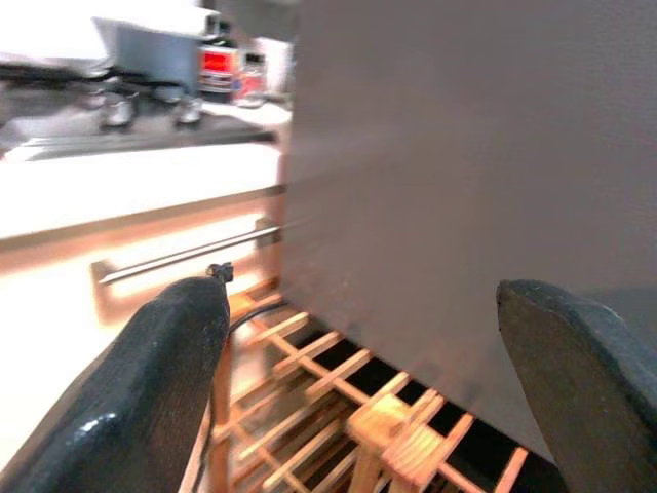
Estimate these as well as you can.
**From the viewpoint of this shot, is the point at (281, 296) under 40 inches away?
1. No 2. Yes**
2

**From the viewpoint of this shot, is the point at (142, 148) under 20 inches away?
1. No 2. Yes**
2

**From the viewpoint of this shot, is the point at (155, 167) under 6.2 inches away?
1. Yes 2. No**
2

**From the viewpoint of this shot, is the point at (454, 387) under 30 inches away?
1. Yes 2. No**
1

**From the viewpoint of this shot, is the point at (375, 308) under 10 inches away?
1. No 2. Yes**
1

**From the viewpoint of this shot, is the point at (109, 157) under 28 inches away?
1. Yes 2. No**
1

